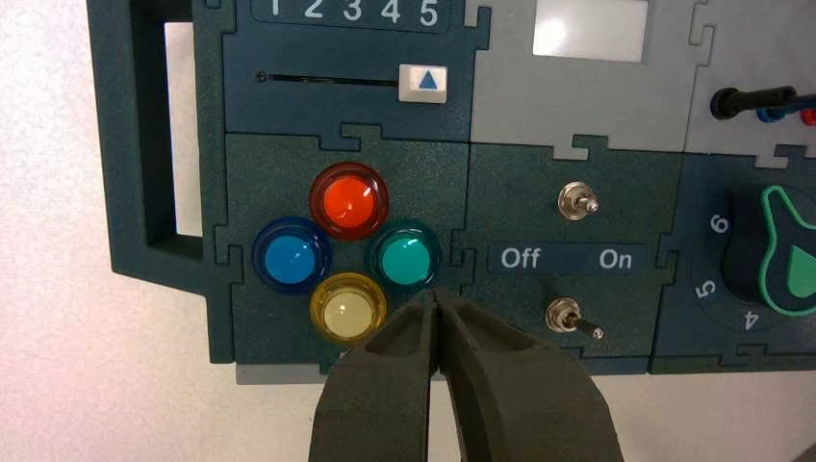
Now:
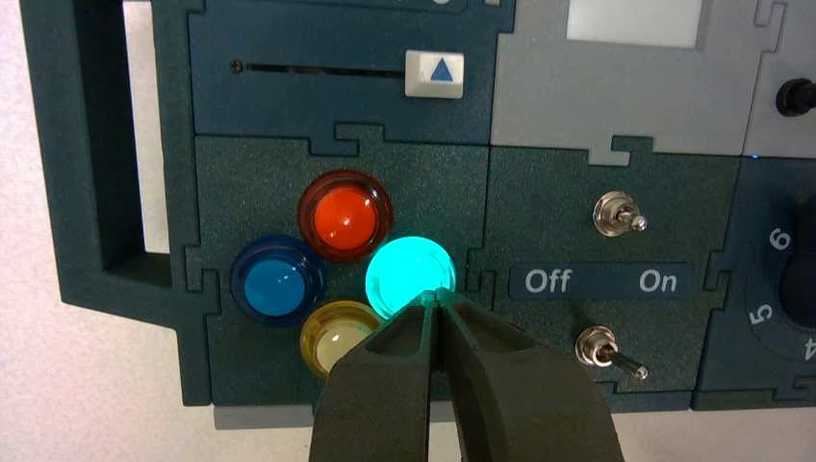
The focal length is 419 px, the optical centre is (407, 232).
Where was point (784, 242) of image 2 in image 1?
[723, 226]
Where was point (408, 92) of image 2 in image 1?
[401, 98]
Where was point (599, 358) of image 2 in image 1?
[566, 325]
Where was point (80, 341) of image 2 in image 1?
[110, 319]
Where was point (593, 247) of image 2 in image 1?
[559, 229]
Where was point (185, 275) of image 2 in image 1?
[215, 250]
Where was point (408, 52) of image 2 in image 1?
[401, 65]
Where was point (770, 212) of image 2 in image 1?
[710, 200]
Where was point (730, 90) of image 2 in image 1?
[672, 97]
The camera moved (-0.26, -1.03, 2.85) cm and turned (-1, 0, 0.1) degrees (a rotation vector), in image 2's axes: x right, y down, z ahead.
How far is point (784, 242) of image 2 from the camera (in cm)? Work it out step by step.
Match in image 1: (723, 226)
Lens distortion: small
With the camera's turn undone = (723, 226) rotated by (1, 0, -0.1) degrees = (723, 218)
Parallax in x = 723 - 784 = -61 px
Pixels from centre = 723 - 407 = 316 px
Depth = (focal length · move right - pixels from centre · move ahead) / parallax = (419 · (-0.26) - 316 · 2.85) / (-61) = (-108.94 - 900.6) / (-61) = -1009.54 / (-61) = 16.5 cm
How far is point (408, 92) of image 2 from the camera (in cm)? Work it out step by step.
Match in image 1: (401, 98)
Lens distortion: small
With the camera's turn undone = (401, 98) rotated by (1, 0, -0.1) degrees = (401, 90)
Parallax in x = 401 - 408 = -7 px, too small to triangulate
Depth ≈ 13.3 cm
